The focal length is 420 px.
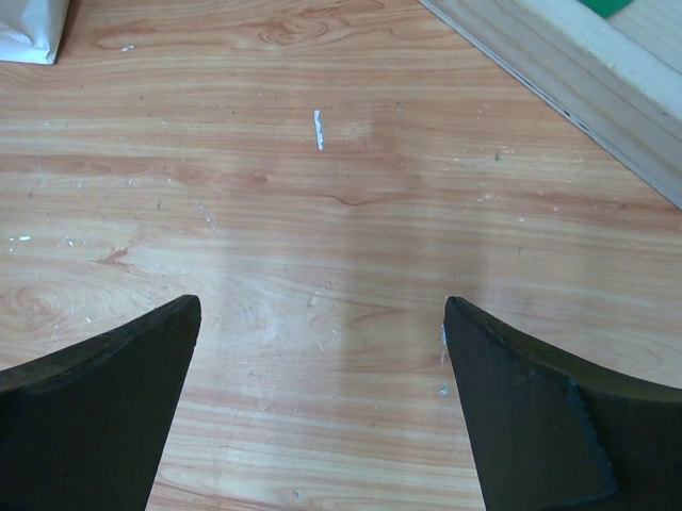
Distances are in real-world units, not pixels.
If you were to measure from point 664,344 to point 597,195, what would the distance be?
0.275 ft

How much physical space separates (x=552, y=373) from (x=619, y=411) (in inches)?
0.88

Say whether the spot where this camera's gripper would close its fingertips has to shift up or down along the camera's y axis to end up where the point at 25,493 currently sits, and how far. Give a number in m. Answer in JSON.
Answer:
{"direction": "down", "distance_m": 0.021}

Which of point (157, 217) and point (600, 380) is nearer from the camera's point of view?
point (600, 380)

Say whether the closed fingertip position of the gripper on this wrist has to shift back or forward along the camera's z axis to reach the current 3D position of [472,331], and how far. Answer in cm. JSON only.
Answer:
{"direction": "back", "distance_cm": 2.8}

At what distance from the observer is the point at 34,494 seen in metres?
0.07

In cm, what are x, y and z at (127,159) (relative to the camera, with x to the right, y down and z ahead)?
(-14.3, -6.4, 28.0)

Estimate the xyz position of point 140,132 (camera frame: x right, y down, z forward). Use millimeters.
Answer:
(-135, -82, 280)

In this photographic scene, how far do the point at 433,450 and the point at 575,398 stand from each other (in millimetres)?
177

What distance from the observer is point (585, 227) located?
224mm

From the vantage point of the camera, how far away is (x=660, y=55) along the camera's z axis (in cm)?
22.2

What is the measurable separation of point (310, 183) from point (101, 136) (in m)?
0.15

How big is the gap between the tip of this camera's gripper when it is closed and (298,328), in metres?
0.10

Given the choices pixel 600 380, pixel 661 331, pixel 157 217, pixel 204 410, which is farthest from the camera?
pixel 157 217

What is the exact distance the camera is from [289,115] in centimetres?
26.2

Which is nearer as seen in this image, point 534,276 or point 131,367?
point 131,367

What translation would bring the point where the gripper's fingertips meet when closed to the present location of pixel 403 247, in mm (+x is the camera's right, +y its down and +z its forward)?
(44, -23, 91)

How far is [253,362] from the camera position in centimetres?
24.8

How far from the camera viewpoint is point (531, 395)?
85 mm

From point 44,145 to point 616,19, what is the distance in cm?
37.4

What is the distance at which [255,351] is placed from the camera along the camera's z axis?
24.9cm

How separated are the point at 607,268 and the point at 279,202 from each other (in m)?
0.19

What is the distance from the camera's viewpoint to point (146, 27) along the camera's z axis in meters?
0.29

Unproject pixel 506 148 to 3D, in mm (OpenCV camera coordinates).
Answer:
(96, -60, 236)

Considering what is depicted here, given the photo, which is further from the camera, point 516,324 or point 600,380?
point 516,324

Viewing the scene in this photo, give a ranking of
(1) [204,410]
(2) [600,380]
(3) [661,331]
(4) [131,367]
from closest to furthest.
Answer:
(2) [600,380] < (4) [131,367] < (3) [661,331] < (1) [204,410]

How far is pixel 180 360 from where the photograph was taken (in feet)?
0.44
